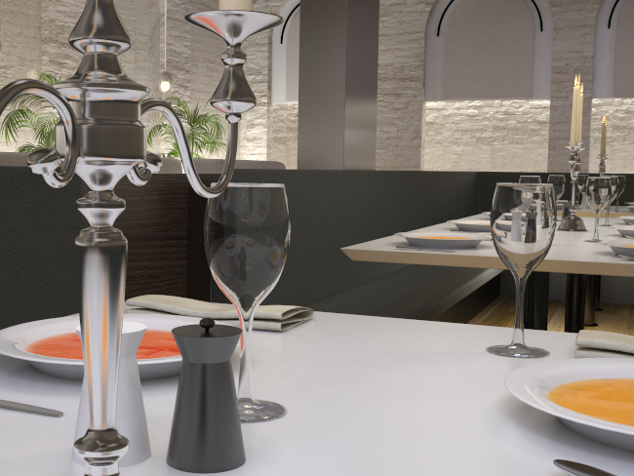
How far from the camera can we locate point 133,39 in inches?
376

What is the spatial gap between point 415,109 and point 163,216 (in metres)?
9.19

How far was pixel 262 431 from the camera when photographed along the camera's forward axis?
2.64 feet

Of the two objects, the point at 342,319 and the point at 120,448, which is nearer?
the point at 120,448

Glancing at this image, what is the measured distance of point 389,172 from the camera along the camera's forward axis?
4822 mm

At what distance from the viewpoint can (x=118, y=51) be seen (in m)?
0.45

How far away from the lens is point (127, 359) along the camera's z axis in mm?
707

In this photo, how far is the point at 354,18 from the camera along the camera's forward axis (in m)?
5.54

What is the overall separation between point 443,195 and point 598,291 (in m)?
1.39

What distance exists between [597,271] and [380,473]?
1901mm

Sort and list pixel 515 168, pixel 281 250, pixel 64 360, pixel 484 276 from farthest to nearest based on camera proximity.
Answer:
pixel 515 168 → pixel 484 276 → pixel 64 360 → pixel 281 250

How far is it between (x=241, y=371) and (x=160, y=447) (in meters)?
0.14

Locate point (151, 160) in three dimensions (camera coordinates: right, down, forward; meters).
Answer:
(-0.10, -0.05, 0.50)

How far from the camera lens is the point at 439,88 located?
38.3ft

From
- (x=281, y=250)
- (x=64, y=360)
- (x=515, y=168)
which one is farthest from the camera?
(x=515, y=168)

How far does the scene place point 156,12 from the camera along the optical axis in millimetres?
9986

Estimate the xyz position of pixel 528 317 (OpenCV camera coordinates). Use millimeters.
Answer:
(652, 246, 2711)

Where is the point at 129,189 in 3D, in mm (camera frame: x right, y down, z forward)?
(-577, -148, 2630)

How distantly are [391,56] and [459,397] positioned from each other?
11.2 m

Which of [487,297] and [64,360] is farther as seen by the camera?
[487,297]

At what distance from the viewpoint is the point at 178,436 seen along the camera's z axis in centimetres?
70

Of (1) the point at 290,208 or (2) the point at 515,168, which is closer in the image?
(1) the point at 290,208

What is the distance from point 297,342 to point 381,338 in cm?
13
